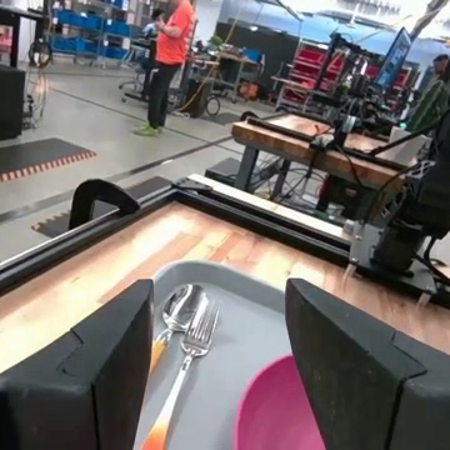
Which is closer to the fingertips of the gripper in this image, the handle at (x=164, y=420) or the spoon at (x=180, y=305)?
the handle
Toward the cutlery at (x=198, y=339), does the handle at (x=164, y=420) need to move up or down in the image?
up
